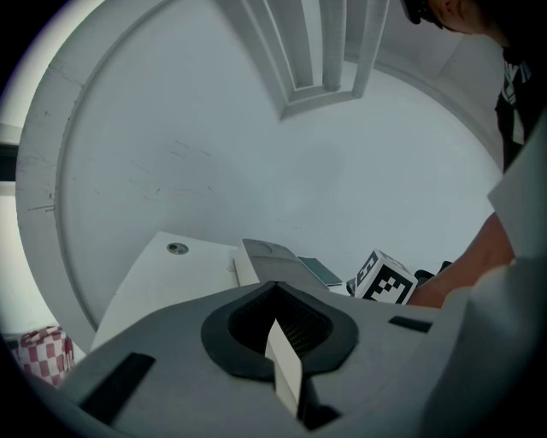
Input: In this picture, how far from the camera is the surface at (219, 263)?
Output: roughly 37.6 centimetres
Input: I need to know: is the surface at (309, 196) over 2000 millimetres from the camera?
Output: no
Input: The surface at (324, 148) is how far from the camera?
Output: roughly 75.1 centimetres
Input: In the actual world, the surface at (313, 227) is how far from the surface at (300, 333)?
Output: roughly 75.3 centimetres
